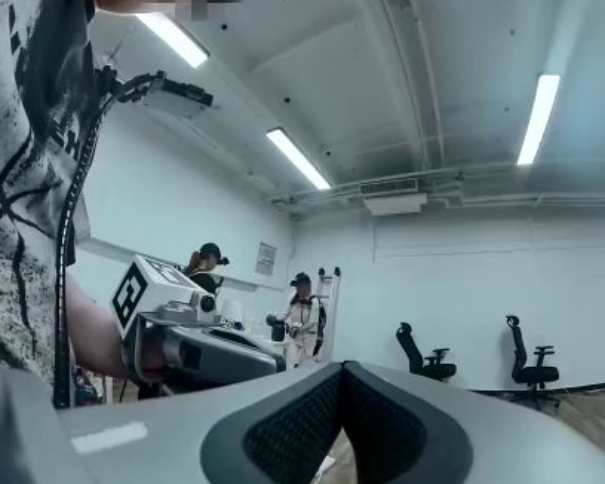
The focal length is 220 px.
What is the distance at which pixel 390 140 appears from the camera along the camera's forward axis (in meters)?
2.887

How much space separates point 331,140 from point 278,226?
192.3 centimetres

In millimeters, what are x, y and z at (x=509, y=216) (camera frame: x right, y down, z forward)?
(3220, -465, 2621)

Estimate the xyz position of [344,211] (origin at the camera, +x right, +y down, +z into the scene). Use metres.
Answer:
(0.823, -0.610, 4.359)

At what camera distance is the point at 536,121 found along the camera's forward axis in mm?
1248

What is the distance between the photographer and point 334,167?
12.037ft

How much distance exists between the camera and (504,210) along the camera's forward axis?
268.8 centimetres

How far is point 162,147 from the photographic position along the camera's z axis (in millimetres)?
2612

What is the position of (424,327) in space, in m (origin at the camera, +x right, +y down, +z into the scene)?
(1.799, 1.286, 2.882)

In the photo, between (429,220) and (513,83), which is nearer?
(513,83)

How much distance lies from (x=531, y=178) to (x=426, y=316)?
275.2 centimetres

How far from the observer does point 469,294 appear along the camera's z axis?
2.664 metres

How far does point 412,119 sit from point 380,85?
2.122 ft

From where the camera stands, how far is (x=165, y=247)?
2.626 metres

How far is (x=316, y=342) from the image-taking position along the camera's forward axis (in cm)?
260.6

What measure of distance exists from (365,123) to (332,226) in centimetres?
211.2

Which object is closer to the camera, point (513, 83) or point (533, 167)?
point (513, 83)

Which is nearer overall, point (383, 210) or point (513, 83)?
point (513, 83)

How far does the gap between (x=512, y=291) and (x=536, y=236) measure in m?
0.980

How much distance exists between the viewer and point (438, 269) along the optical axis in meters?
3.048

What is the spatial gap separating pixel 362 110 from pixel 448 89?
1069mm
